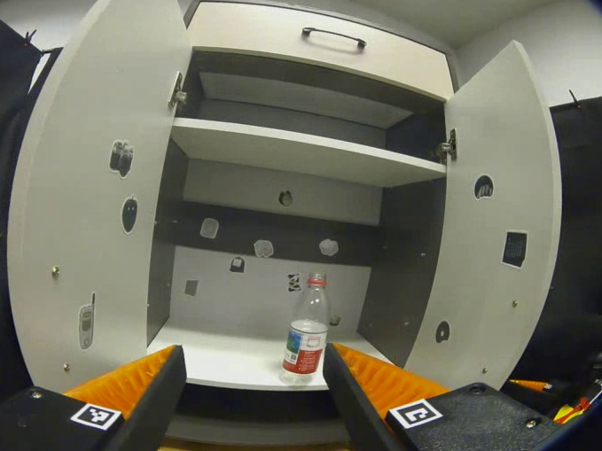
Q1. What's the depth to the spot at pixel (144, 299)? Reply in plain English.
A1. 34.6 centimetres.

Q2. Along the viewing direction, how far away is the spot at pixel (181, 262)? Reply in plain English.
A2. Looks like 65.4 centimetres.

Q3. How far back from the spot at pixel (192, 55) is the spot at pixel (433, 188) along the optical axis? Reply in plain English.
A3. Roughly 13.9 centimetres farther from the camera.

